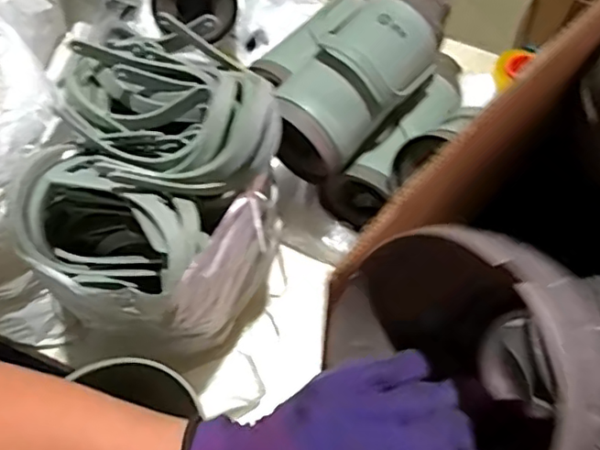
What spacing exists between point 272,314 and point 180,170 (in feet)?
1.404

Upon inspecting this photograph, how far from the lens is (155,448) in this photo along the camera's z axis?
0.317 m

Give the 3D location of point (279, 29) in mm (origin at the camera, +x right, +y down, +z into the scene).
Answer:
(-45, -431, 1288)

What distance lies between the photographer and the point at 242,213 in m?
0.747

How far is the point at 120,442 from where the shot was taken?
12.45 inches

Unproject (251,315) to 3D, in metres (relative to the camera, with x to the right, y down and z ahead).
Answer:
(-0.086, 0.161, 1.012)

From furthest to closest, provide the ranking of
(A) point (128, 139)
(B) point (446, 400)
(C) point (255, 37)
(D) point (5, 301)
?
(C) point (255, 37) > (D) point (5, 301) > (A) point (128, 139) > (B) point (446, 400)

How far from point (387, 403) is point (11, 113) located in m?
0.689

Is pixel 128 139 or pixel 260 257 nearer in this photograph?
pixel 128 139

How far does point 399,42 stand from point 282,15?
463mm

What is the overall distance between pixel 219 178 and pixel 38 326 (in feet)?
1.542

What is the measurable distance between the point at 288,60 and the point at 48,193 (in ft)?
1.812

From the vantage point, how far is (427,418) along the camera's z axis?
317 millimetres

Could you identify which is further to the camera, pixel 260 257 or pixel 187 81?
pixel 260 257

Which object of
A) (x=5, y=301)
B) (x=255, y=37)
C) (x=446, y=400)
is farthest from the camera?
(x=255, y=37)

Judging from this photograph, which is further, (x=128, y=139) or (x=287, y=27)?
(x=287, y=27)

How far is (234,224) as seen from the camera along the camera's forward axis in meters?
0.743

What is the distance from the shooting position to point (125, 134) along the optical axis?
715mm

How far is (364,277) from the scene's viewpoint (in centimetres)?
36.2

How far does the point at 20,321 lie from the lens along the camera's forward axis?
92.5 centimetres

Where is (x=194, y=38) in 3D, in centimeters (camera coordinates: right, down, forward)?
(-14.9, -26.1, 81.6)

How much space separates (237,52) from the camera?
49.44 inches

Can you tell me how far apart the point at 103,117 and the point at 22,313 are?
38.7 cm
